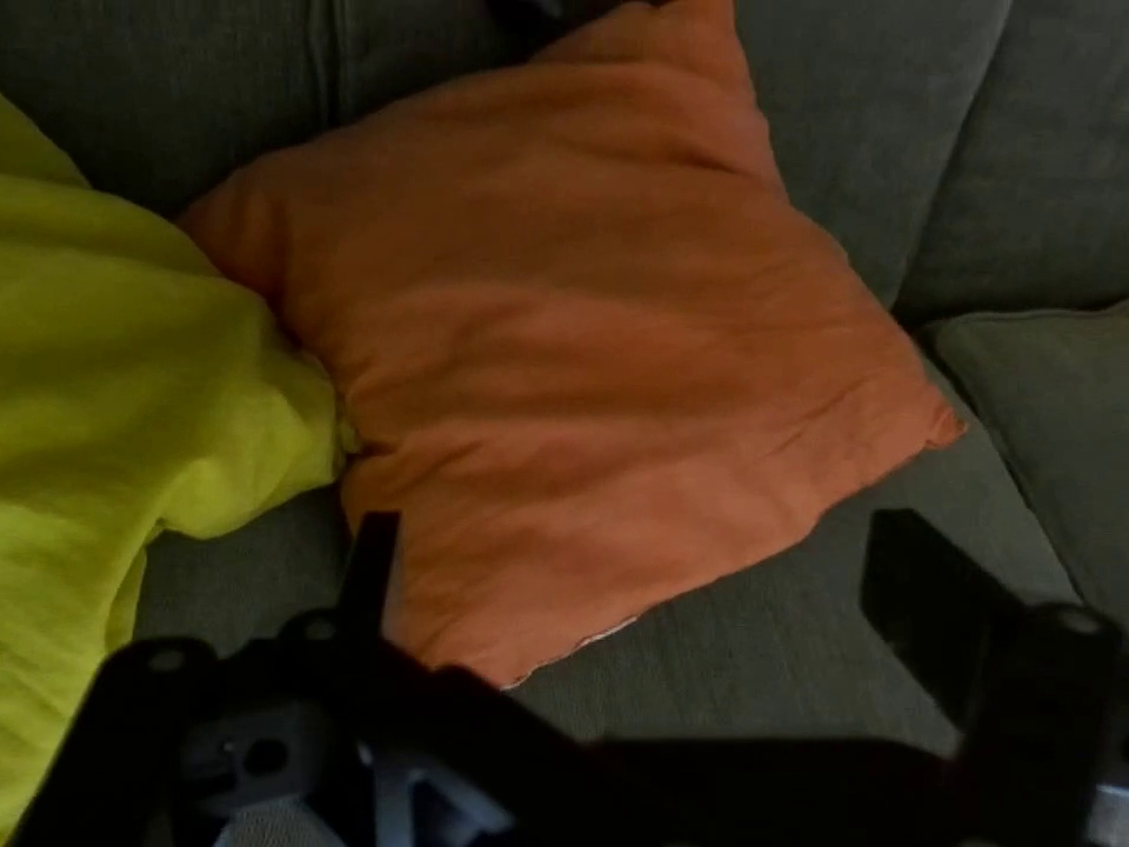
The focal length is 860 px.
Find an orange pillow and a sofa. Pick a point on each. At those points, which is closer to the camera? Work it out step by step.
Orange pillow: at (566, 317), depth ~ 47.8 cm
Sofa: at (1071, 178), depth ~ 82.3 cm
Comparison: 47.8 < 82.3
Closer: orange pillow
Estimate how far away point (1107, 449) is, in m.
0.764
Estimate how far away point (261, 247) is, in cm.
54.1
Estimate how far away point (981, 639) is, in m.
0.126
